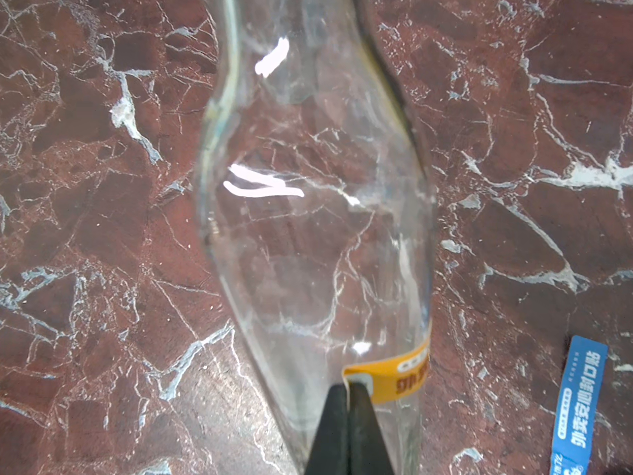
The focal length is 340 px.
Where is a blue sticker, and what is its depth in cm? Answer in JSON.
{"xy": [589, 354], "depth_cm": 20.5}
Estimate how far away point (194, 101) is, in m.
0.28
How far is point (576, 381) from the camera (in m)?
0.20
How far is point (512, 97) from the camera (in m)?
0.25
